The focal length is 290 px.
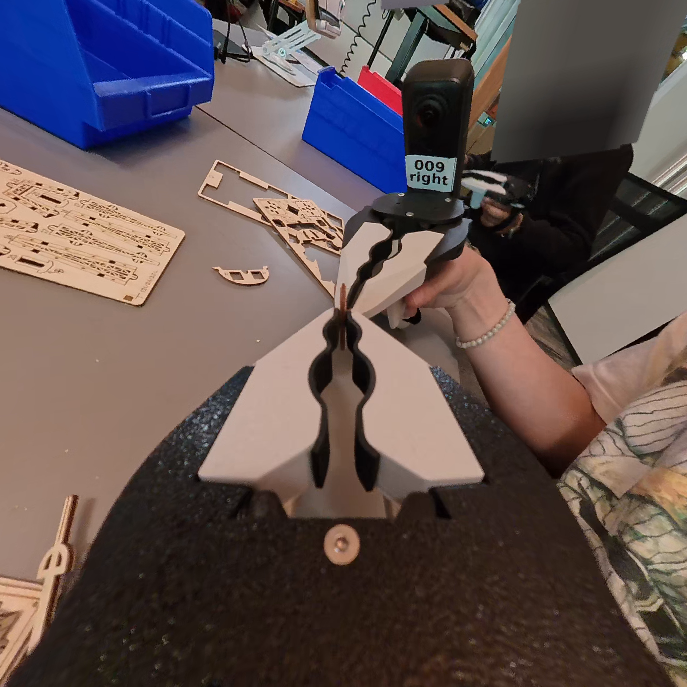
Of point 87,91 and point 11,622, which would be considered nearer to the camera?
point 11,622

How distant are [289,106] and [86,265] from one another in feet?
2.15

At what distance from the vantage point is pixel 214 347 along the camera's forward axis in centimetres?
19.6

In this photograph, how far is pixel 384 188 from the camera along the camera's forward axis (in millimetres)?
589

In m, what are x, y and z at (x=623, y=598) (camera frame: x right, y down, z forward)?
(0.166, 0.152, 0.174)

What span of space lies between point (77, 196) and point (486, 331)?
364mm

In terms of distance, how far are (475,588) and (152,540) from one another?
0.06 meters

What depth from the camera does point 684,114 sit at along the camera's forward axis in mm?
2554

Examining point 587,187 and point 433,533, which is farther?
point 587,187

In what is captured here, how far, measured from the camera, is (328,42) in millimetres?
4874

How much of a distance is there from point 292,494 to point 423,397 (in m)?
0.04

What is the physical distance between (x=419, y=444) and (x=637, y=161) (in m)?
4.33

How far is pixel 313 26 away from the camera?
0.69 m

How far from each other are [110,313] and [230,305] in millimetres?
72

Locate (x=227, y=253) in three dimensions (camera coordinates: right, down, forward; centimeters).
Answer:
(-10.2, -7.8, 25.7)

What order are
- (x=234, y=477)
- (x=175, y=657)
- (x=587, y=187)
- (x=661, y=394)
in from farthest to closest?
(x=587, y=187) → (x=661, y=394) → (x=234, y=477) → (x=175, y=657)

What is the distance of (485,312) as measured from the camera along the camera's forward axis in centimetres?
29.7

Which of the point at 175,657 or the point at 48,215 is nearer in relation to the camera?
the point at 175,657

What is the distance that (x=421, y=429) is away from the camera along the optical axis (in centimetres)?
7.5

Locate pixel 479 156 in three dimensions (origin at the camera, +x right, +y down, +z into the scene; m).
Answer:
(0.446, -0.615, 0.964)

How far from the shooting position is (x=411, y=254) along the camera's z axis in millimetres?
194

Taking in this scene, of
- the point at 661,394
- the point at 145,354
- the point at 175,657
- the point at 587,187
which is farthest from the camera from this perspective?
the point at 587,187

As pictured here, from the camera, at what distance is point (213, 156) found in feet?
1.14
